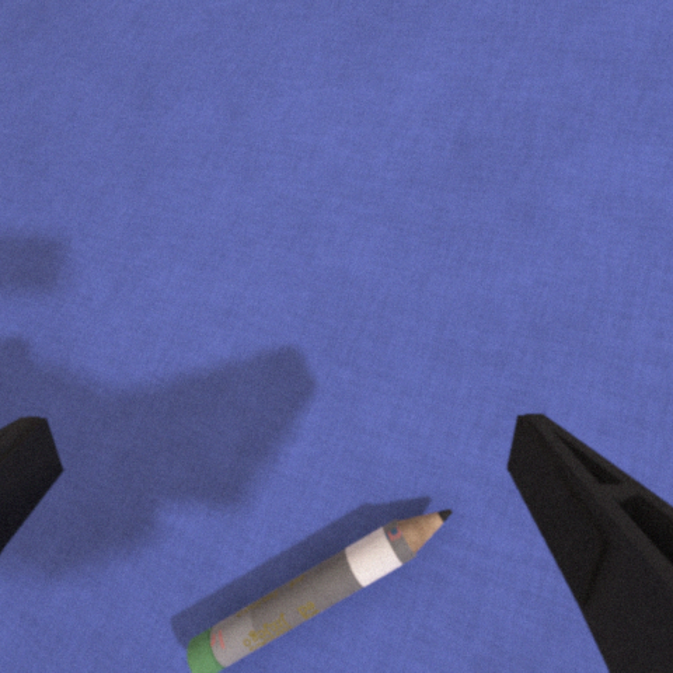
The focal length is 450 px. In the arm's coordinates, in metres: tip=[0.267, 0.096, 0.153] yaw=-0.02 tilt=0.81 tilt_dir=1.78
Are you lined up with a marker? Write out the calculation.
Marker: pixel (311, 592)
Going straight down, the gripper lands at: (349, 464)
Gap right in the image ≈ -0.009 m
Gap up in the image ≈ -0.039 m
Image right, in the arm's axes = (cos(yaw), sin(yaw)) = (cos(-0.02), sin(-0.02)) = (1.000, -0.020)
Image up, in the arm's axes = (-sin(yaw), cos(yaw)) = (0.020, 1.000)
Move = gap right × image right + gap up × image up = -0.009 × (1.000, -0.020) + (-0.039) × (0.020, 1.000) = (-0.010, -0.039) m
Goal = tip + move = (0.267, 0.096) + (-0.010, -0.039) = (0.257, 0.057) m
Length of the move = √((-0.010)² + (-0.039)²) = 0.040 m
Lined up (within 0.02 m)? 0.040 ≥ 0.02, so no
